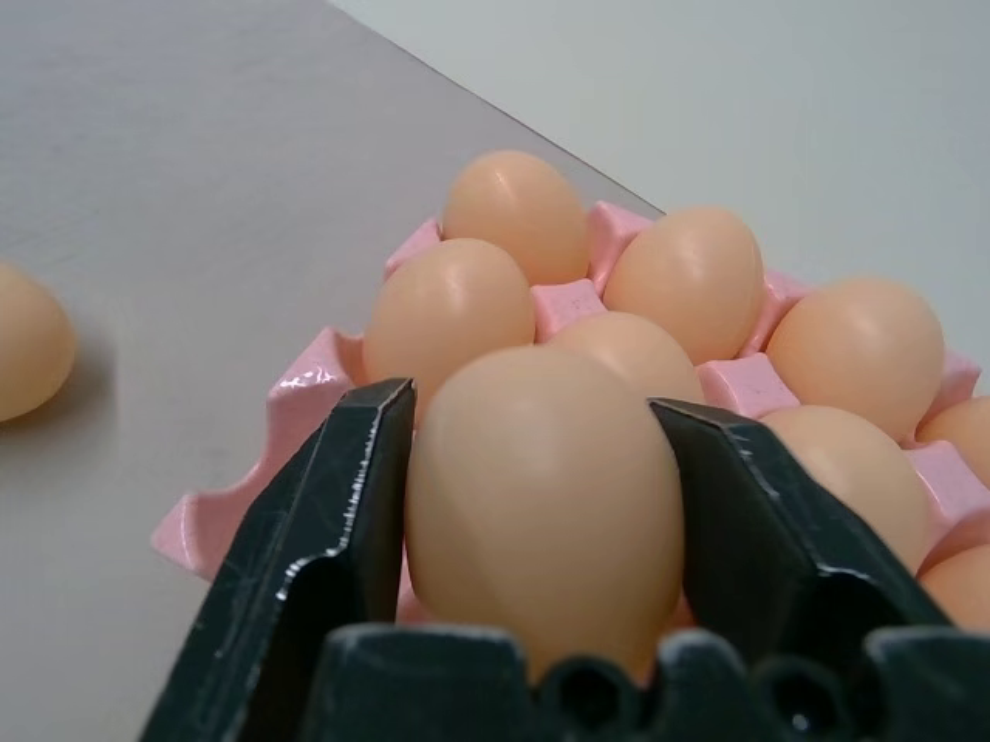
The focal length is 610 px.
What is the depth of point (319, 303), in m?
0.185
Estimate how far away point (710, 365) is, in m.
0.142
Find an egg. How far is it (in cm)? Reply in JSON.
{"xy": [545, 504], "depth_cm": 7.2}
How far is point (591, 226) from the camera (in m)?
0.174
